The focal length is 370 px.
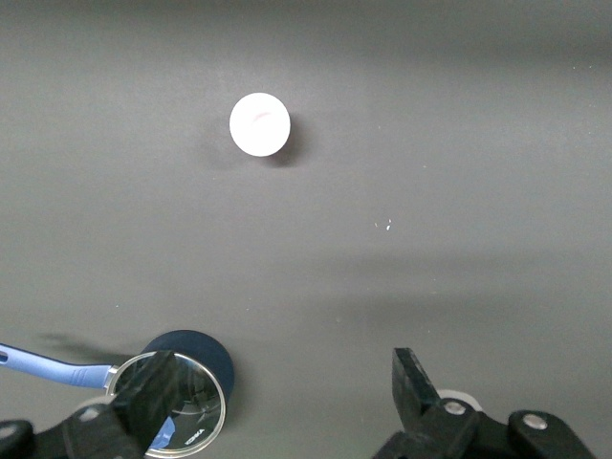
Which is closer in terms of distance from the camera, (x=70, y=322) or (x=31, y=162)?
(x=31, y=162)

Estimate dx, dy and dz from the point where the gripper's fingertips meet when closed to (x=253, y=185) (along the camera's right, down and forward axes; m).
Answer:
(-0.072, -0.134, 0.388)

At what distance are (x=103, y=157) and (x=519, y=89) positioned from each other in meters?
0.61

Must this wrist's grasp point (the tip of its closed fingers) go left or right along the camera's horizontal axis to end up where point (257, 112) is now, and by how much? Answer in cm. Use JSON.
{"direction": "left", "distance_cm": 5.3}

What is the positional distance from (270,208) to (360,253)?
0.15 m

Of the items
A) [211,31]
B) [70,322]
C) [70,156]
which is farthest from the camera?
[70,322]

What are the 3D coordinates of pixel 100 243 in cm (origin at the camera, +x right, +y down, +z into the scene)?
(-32.2, 1.5, 57.0)

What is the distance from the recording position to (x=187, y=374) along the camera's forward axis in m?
0.54

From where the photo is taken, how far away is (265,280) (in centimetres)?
57.8

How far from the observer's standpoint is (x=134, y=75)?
52.5cm

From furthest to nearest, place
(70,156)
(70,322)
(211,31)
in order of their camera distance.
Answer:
(70,322), (70,156), (211,31)

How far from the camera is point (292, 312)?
23.11 inches

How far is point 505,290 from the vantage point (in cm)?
57.8

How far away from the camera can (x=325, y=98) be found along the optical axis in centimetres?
52.9

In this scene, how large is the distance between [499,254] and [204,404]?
50.4 centimetres

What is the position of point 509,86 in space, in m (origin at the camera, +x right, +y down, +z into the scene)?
(0.285, -0.209, 0.522)

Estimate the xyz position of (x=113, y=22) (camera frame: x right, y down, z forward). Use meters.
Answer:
(-0.273, -0.295, 0.512)

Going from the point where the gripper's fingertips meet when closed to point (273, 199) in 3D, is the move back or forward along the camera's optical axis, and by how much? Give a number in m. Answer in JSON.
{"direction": "forward", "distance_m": 0.392}

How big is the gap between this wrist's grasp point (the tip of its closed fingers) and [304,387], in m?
0.49

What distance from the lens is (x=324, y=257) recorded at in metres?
0.57

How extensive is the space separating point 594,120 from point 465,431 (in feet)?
2.00

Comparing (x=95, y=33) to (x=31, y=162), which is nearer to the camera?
(x=95, y=33)

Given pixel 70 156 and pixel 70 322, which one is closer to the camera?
pixel 70 156

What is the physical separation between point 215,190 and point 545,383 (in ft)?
2.02

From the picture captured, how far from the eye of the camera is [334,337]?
59.4 centimetres

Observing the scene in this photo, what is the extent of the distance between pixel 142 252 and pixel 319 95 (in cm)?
35.8

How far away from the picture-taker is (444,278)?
57.5 centimetres
